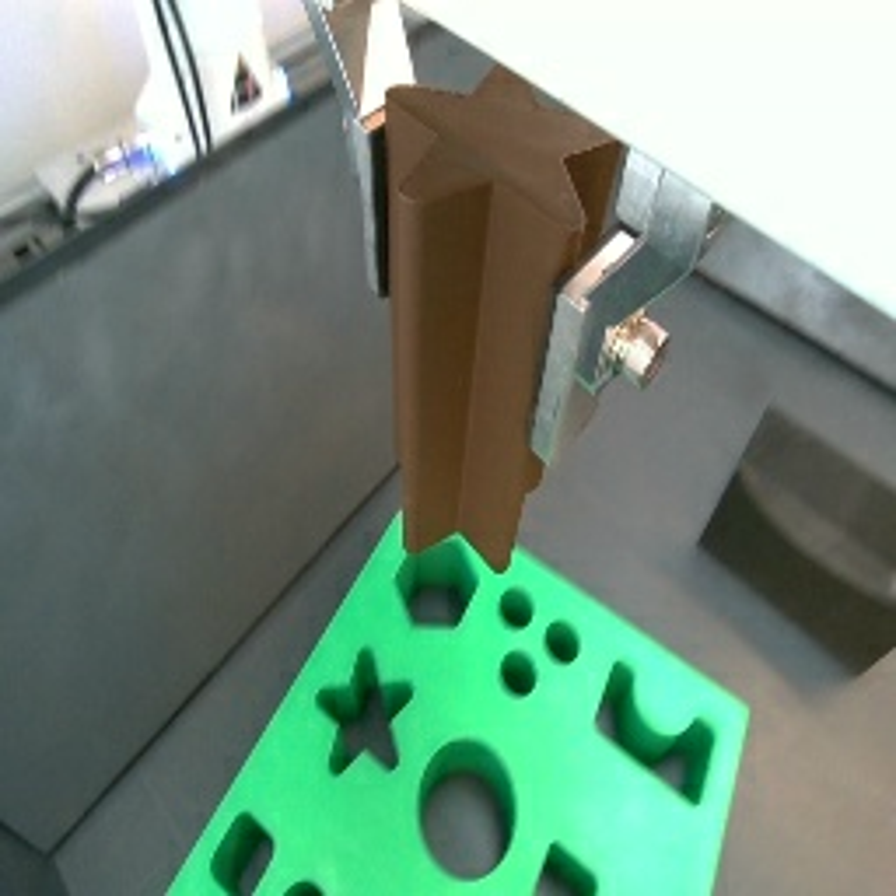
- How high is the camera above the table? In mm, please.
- 367 millimeters
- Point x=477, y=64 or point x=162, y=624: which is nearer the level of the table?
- Point x=162, y=624
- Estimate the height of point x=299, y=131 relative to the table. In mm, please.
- 156 millimeters
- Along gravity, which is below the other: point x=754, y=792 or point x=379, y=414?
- Point x=754, y=792
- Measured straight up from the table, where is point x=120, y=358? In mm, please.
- 124 millimeters
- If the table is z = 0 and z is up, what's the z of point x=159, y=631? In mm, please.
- 34 millimeters
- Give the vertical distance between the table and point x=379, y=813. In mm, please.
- 50 millimeters
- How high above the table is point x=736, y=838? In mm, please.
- 0 millimeters
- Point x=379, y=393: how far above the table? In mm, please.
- 39 millimeters
